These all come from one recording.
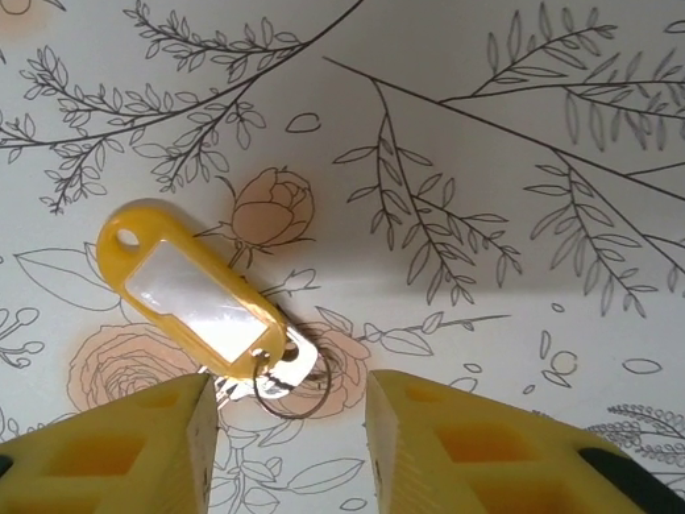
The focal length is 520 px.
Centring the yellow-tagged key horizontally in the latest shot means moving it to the right.
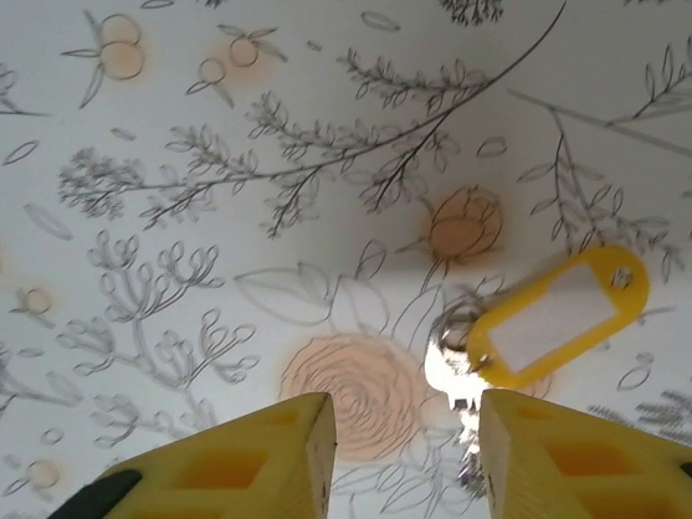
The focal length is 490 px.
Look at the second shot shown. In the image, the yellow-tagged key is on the right.
